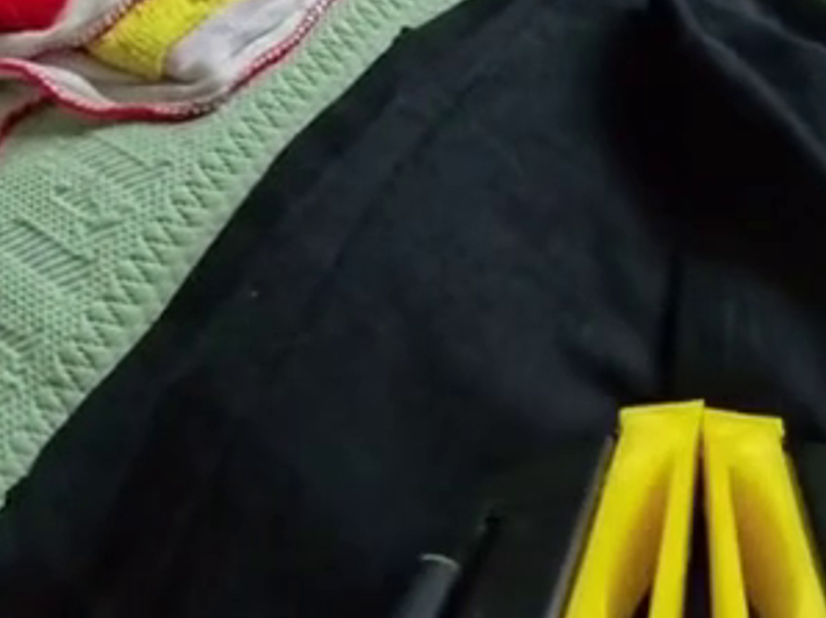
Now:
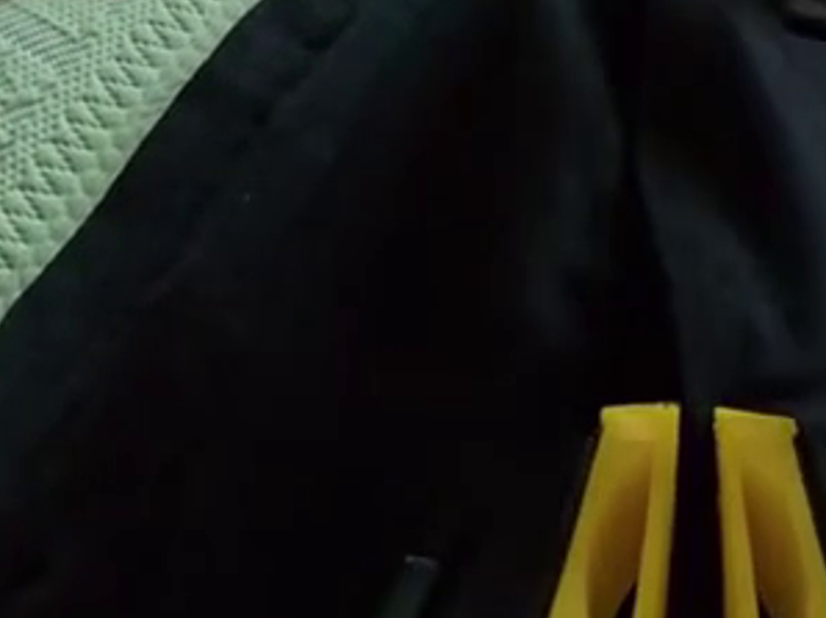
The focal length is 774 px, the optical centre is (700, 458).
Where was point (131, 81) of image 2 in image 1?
[200, 203]
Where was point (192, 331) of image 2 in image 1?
[207, 407]
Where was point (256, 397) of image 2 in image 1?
[264, 467]
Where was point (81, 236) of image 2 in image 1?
[149, 336]
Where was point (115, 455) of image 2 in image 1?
[142, 516]
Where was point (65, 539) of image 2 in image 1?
[103, 589]
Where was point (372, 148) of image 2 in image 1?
[377, 244]
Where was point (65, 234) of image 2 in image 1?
[137, 335]
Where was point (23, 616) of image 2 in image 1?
out of view
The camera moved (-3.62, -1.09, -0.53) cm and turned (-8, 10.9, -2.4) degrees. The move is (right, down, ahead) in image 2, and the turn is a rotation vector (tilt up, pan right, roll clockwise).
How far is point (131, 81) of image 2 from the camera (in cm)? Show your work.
Same point in image 1: (200, 203)
Lens distortion: too large to triangulate
Estimated depth ~ 19.1 cm
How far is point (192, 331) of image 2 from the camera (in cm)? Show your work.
Same point in image 1: (207, 407)
Lens distortion: too large to triangulate
Estimated depth ~ 12.9 cm
